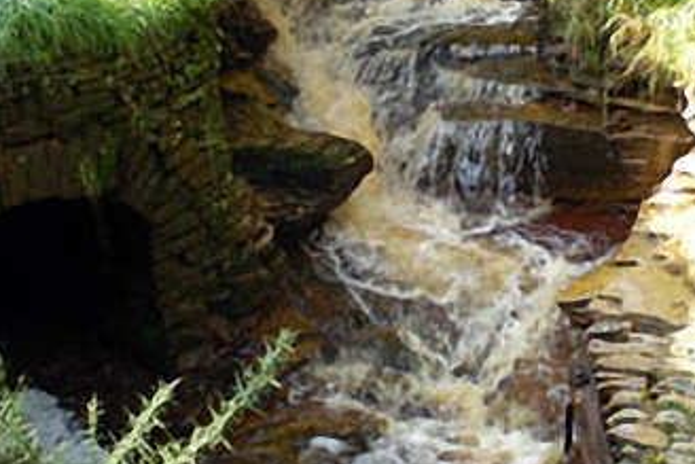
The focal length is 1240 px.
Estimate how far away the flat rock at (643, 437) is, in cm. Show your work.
Endpoints: (615, 427), (668, 443)
True span ≈ 26.1 cm
Span in pixels = √((668 - 615)² + (443 - 427)²) = 55 px
Depth = focal length × true span / span in pixels = 1240 × 26.1 / 55 = 588.4 cm
